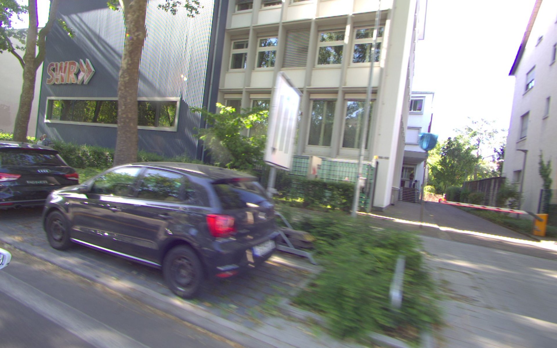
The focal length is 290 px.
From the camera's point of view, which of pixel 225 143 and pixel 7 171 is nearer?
pixel 7 171

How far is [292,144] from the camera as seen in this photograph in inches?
239

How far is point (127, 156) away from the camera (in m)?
8.54

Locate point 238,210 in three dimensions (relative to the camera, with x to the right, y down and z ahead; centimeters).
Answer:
(-48, 32, 329)

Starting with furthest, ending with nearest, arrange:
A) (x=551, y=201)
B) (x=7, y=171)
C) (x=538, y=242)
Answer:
(x=551, y=201)
(x=538, y=242)
(x=7, y=171)

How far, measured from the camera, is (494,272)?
5619 mm

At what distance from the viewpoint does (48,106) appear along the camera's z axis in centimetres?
2236

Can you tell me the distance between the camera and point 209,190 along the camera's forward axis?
10.7ft

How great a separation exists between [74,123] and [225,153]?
1567cm

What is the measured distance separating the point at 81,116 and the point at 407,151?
28.6 m

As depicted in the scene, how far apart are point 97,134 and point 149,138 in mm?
5113

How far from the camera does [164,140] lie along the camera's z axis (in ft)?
55.9

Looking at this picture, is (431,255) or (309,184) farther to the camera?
(309,184)

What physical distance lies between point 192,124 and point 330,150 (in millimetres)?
7861

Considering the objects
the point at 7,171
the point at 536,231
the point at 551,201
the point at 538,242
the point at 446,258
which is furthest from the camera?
the point at 551,201

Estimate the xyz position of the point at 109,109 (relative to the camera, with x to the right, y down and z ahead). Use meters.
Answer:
(-11.38, -4.68, 19.17)

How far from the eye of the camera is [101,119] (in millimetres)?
19719

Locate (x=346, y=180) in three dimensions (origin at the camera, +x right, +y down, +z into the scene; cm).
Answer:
(288, -5, 1229)

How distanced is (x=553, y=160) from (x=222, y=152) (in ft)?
54.7

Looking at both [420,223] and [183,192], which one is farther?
[420,223]

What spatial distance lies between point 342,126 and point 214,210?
12.3m

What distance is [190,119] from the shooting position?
53.4ft

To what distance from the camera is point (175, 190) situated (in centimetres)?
336
